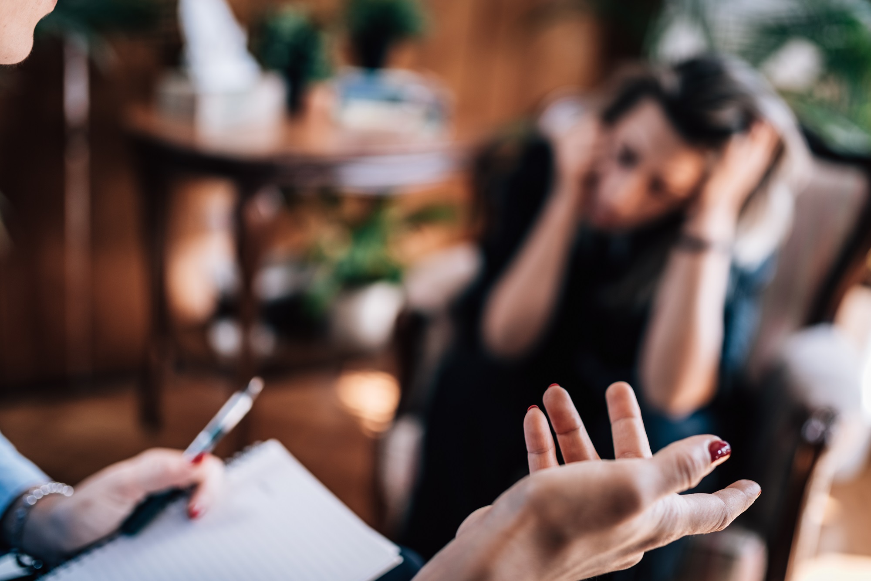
need distance the blurred seated woman @ x=612, y=272 to the tissue box @ x=222, y=104
Report lengths in metres. No need to be exact. Number only.

0.7

Compared to 1m, is the blurred seated woman @ x=612, y=272 wider?

No

What's the depth of the beaded bracelet in this frame? Report lengths in metres. No need to be exact. Number only.

0.9

